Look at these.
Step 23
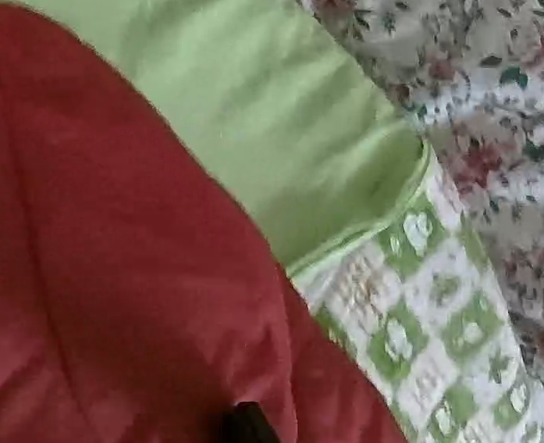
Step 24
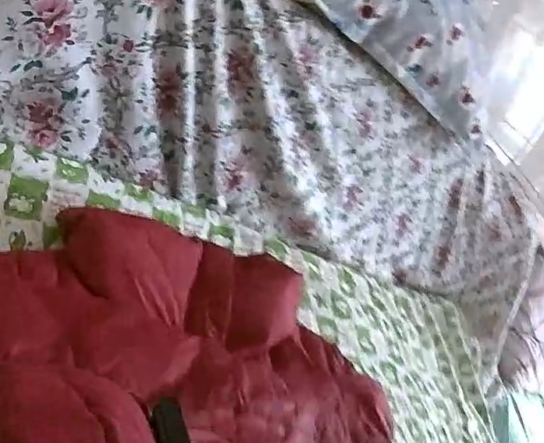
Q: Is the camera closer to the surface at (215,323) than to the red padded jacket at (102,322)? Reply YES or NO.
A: NO.
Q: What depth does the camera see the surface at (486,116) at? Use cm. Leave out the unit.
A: 73.6
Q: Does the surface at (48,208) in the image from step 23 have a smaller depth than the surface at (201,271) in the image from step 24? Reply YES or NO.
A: YES.
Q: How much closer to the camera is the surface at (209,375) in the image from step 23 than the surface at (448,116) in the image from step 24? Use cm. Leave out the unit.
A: 61.0
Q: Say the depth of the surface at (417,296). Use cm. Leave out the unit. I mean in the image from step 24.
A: 89.4
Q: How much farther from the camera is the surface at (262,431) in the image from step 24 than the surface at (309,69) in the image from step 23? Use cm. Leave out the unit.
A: 6.8
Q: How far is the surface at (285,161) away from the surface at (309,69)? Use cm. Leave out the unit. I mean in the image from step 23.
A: 6.1
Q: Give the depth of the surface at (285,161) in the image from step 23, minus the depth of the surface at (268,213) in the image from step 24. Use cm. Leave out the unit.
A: -42.0
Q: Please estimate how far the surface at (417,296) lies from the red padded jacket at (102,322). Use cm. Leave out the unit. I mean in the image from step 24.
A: 70.8
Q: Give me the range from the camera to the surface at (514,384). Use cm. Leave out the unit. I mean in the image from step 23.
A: 31.4
